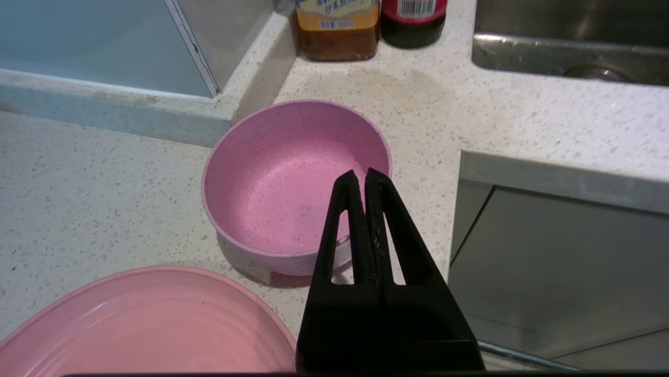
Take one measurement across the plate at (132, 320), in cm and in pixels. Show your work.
Actual size ≈ 15.5 cm
Endpoints: (25, 323), (277, 317)
Size in the image = √((277 − 25)² + (323 − 317)²) = 252 px
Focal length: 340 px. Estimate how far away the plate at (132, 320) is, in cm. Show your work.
Distance = focal length × actual size ÷ size in the image = 340 × 15.5 ÷ 252 = 20.9 cm
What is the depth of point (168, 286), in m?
0.223
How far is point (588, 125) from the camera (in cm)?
27.1
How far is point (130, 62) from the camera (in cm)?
26.9
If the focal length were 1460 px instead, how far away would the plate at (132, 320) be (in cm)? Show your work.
Distance = focal length × actual size ÷ size in the image = 1460 × 15.5 ÷ 252 = 89.8 cm
